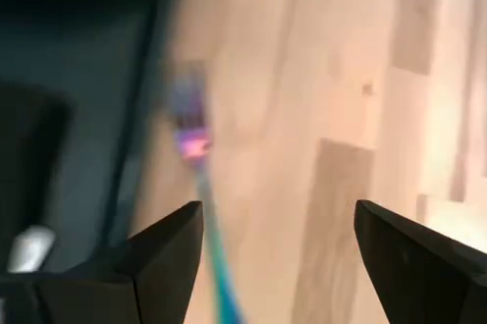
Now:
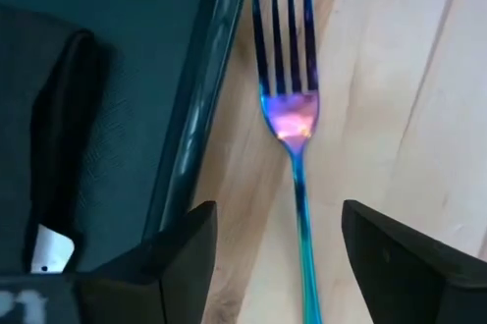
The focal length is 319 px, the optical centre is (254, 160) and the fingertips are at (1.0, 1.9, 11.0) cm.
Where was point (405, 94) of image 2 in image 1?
[258, 127]
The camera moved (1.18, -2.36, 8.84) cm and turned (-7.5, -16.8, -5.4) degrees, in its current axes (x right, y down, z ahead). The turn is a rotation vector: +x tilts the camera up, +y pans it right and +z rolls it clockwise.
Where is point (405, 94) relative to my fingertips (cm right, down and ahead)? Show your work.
In image 1: (258, 127)
Lens distortion: small
Corrected for the turn = (258, 127) rotated by (7.5, 16.8, 5.4) degrees = (361, 86)
Shift in x = 361 - 405 = -44 px
Pixels from centre = 361 - 254 = 107 px
Depth = (focal length · move right - pixels from centre · move ahead) / shift = (319 · 1.18 - 107 · 8.84) / (-44) = (376.42 - 945.88) / (-44) = -569.46 / (-44) = 12.9 cm
Right of the camera = (x - centre x) · depth / focal length = (405 - 254) · 12.9 / 319 = 6.1 cm
Down from the camera = (y - centre y) · depth / focal length = (94 - 160) · 12.9 / 319 = -2.7 cm
Offset = (right, down, depth) - fingertips = (6.1, -2.7, 12.9) - (1.0, 1.9, 11.0) = (5.1, -4.6, 1.9) cm
Is that point where the fingertips would close? no
